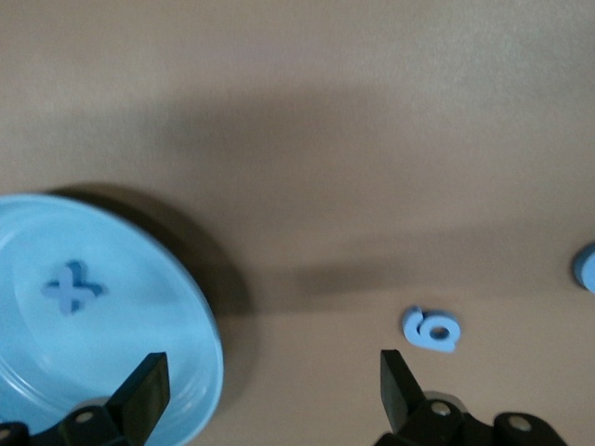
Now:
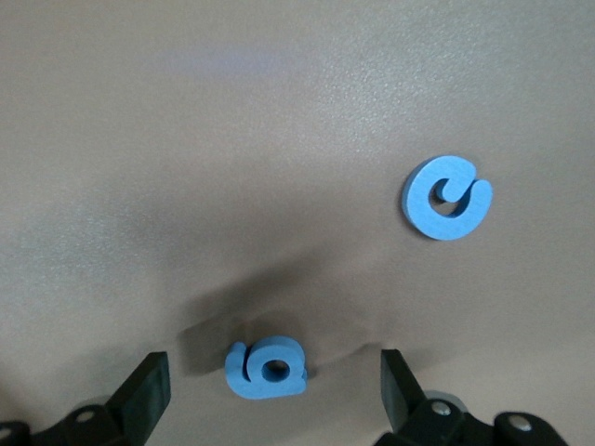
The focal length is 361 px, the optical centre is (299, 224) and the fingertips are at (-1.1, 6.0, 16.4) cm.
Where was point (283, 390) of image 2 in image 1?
[438, 346]
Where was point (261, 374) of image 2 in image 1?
[429, 334]
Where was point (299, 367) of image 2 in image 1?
[454, 334]
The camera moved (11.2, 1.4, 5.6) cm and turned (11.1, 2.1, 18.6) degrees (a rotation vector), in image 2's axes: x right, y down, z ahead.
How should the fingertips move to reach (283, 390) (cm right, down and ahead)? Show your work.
Same point in image 1: (438, 346)
Lens distortion: small
With the camera's turn undone = (438, 346) rotated by (-11.1, -2.1, -18.6) degrees = (478, 372)
Parallax in x = 478 - 283 = 195 px
Pixels from centre = 478 - 299 = 179 px
Depth = (focal length * move right - pixels from centre * move ahead) / parallax = (361 * 11.2 - 179 * 5.6) / 195 = (4043.2 - 1002.4) / 195 = 3040.8 / 195 = 15.6 cm
Right of the camera = (x - centre x) * depth / focal length = (283 - 299) * 15.6 / 361 = -0.7 cm
Down from the camera = (y - centre y) * depth / focal length = (390 - 224) * 15.6 / 361 = 7.2 cm
From the fingertips = (right, down, depth) - fingertips = (-0.7, 7.2, 15.6) - (-1.1, 6.0, 16.4) = (0.4, 1.2, -0.8) cm
Is that point where the fingertips would close? maybe
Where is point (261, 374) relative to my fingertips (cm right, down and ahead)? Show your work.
Same point in image 1: (429, 334)
Lens distortion: small
With the camera's turn undone = (429, 334) rotated by (-11.1, -2.1, -18.6) degrees = (464, 363)
Parallax in x = 464 - 261 = 203 px
Pixels from centre = 464 - 299 = 165 px
Depth = (focal length * move right - pixels from centre * move ahead) / parallax = (361 * 11.2 - 165 * 5.6) / 203 = (4043.2 - 924) / 203 = 3119.2 / 203 = 15.4 cm
Right of the camera = (x - centre x) * depth / focal length = (261 - 299) * 15.4 / 361 = -1.6 cm
Down from the camera = (y - centre y) * depth / focal length = (374 - 224) * 15.4 / 361 = 6.4 cm
From the fingertips = (right, down, depth) - fingertips = (-1.6, 6.4, 15.4) - (-1.1, 6.0, 16.4) = (-0.5, 0.4, -1.0) cm
Is that point where the fingertips would close? yes
